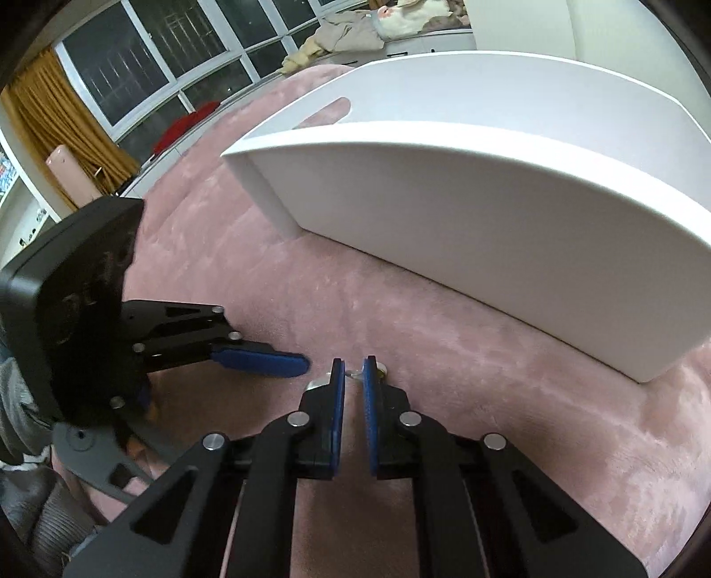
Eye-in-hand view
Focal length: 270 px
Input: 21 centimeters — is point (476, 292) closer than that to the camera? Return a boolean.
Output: true
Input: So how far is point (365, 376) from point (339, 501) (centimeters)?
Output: 6.8 centimeters or so.
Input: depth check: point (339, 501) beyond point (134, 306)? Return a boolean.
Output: false
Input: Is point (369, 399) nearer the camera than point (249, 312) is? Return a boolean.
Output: true
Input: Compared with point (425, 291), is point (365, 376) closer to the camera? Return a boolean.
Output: true
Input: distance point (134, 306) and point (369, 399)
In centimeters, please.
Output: Just about 15.7 centimeters.
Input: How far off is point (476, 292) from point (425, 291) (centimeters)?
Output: Best guess: 3.2 centimeters.
